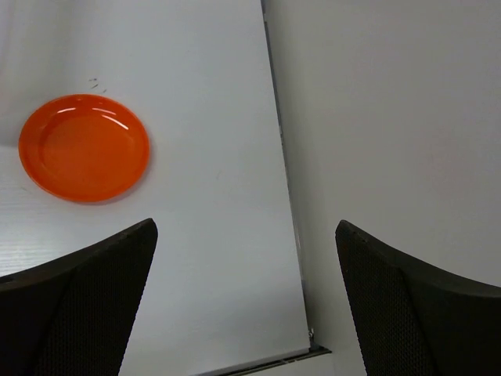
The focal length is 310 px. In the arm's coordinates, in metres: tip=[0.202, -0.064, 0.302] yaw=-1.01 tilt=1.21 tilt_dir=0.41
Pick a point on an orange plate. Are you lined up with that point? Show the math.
Orange plate: pixel (84, 146)
Spot straight below the gripper: (174, 262)
Gap right in the picture ~ -0.130 m
Gap up in the picture ~ 0.144 m
Picture right, in the arm's axes = (cos(yaw), sin(yaw)) = (cos(-1.01), sin(-1.01)) = (0.532, -0.847)
Picture up, in the arm's axes = (-sin(yaw), cos(yaw)) = (0.847, 0.532)
Move = gap right * picture right + gap up * picture up = -0.130 * (0.532, -0.847) + 0.144 * (0.847, 0.532) = (0.053, 0.187) m
Target = tip + move = (0.202, -0.064) + (0.053, 0.187) = (0.255, 0.123) m
Distance to move = sqrt(0.053**2 + 0.187**2) = 0.194 m
Lined up (within 0.02 m)? 0.194 >= 0.02, so no
